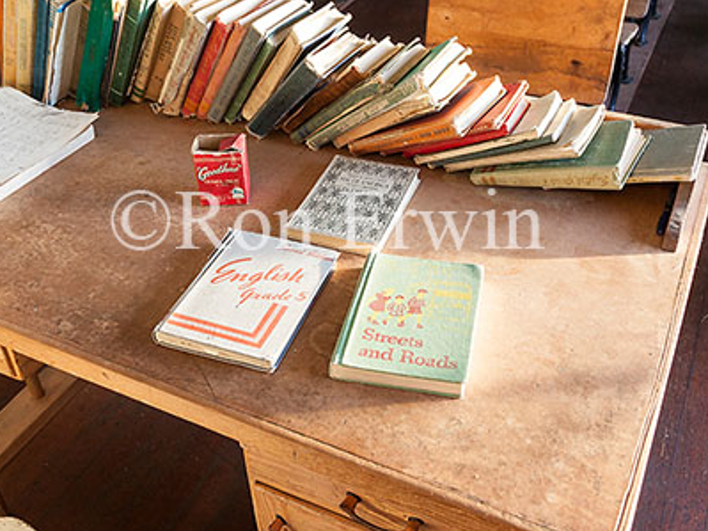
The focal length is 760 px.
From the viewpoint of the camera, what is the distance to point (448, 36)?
2.16 metres

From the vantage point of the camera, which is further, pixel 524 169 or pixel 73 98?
pixel 73 98

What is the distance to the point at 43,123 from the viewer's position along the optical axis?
151 cm

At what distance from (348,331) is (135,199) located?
54cm

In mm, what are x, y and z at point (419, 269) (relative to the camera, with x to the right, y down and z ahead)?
(97, 5, 1126)

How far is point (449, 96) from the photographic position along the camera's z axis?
1.34 meters

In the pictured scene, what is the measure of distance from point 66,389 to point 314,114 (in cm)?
94

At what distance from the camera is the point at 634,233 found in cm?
124

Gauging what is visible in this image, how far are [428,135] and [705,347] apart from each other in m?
1.23

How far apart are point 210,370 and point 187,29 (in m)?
0.78

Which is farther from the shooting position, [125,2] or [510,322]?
[125,2]

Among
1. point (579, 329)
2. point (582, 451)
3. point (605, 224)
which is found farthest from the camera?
point (605, 224)

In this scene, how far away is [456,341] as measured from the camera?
1.00m

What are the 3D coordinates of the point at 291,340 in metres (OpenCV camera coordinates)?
(-0.09, 0.10, 1.04)

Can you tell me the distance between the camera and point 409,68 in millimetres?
1369

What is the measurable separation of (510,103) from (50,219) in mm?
826

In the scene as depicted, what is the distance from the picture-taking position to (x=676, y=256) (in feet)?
3.89

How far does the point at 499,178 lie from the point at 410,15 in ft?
9.73

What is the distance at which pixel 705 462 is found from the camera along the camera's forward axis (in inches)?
71.7

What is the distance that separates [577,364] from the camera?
1.00 meters

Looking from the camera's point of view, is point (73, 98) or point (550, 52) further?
point (550, 52)

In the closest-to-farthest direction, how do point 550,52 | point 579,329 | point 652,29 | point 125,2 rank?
point 579,329 → point 125,2 → point 550,52 → point 652,29

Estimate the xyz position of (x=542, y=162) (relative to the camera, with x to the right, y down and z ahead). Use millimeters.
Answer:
(327, -179, 1322)
